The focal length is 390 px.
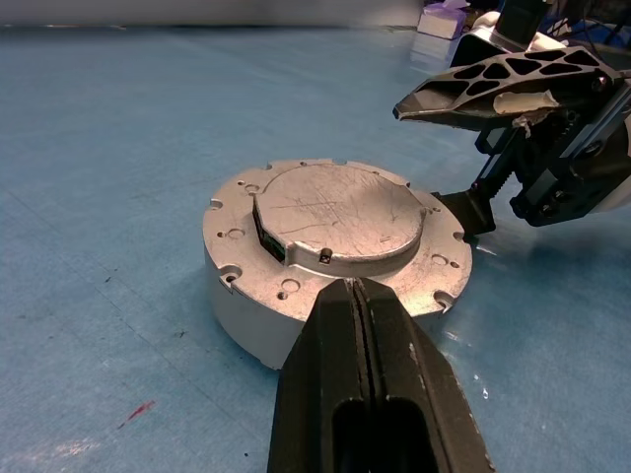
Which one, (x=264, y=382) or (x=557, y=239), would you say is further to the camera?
(x=557, y=239)

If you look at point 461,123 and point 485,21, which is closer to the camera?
point 461,123

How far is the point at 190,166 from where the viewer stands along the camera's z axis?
0.752ft

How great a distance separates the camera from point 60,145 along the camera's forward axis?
8.90 inches

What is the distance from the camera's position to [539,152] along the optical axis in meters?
0.17

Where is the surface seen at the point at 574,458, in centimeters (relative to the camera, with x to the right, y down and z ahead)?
(7.9, 6.6, 11.7)

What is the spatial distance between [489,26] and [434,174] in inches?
4.02

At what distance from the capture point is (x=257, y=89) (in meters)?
0.37

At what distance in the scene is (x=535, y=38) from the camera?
7.22 inches

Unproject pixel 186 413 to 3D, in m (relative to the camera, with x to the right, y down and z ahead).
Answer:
(-0.037, 0.049, 0.110)

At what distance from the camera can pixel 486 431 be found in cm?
11.9

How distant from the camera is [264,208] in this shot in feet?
0.41

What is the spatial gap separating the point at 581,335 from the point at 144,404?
0.17m

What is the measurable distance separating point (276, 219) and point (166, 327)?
5.5 centimetres

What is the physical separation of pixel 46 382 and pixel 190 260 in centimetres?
6.6

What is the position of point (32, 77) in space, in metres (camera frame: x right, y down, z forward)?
(-0.227, -0.133, 0.308)

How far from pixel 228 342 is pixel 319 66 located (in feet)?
1.41

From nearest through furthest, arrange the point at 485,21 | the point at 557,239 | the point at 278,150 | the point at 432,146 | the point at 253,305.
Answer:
1. the point at 253,305
2. the point at 485,21
3. the point at 557,239
4. the point at 278,150
5. the point at 432,146

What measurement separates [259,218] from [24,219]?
12.1 centimetres

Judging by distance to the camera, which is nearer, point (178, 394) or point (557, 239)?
point (178, 394)

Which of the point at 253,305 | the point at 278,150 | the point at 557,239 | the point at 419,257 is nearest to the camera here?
the point at 253,305

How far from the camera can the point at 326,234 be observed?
11.7 centimetres

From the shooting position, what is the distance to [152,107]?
29.4 cm
